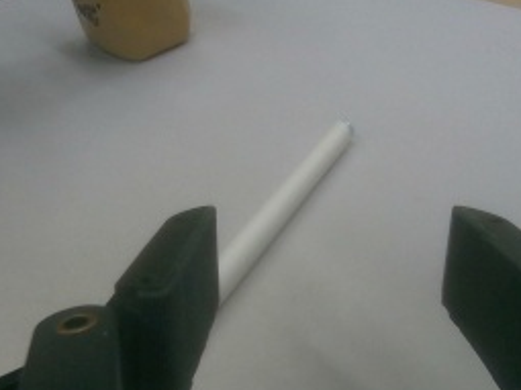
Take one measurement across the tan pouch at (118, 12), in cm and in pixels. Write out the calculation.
Real span ≈ 7.2 cm
Endpoints: (78, 12), (188, 12)
Span in pixels = 188 - 78 = 110 px
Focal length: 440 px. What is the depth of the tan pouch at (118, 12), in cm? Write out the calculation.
Distance from the camera = focal length * real span / span in pixels = 440 * 7.2 / 110 = 28.8 cm
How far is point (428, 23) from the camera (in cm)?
32.4
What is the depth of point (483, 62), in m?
0.282
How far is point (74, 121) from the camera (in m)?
0.255
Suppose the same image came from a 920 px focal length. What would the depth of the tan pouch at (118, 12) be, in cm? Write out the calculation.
Distance from the camera = focal length * real span / span in pixels = 920 * 7.2 / 110 = 60.2 cm
